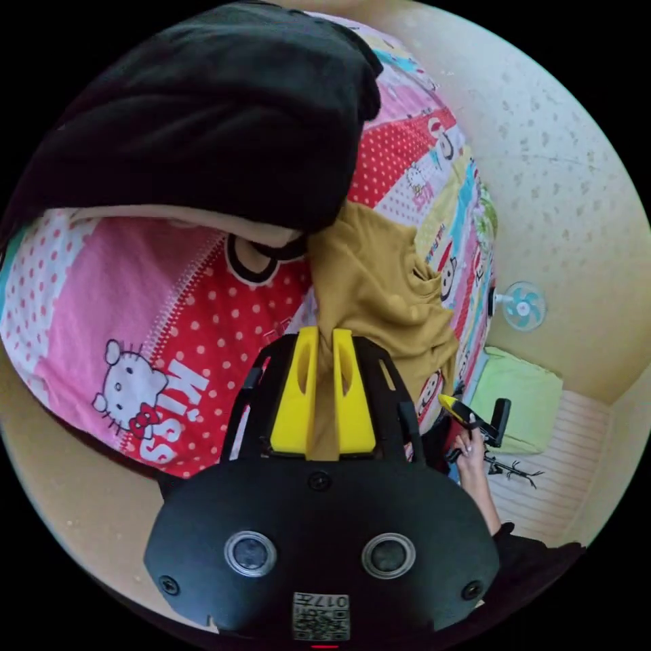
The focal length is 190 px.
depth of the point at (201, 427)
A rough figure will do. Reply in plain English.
It's 19 cm away.
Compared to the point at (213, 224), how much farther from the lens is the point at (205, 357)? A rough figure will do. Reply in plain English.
by 4 cm
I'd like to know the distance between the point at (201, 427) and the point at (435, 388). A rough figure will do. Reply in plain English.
It's about 83 cm.
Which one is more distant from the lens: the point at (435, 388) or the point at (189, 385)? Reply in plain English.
the point at (435, 388)
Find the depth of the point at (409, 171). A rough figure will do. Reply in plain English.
Its depth is about 35 cm.
